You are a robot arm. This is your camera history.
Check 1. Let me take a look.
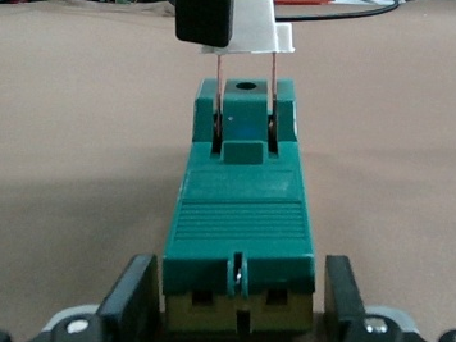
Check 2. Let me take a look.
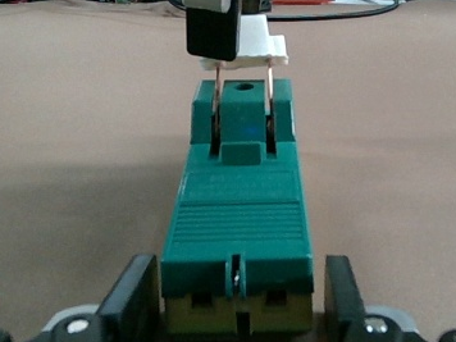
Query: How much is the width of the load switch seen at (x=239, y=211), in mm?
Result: 43 mm.
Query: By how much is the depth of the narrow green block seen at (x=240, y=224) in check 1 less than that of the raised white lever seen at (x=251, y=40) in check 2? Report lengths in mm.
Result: 66 mm.
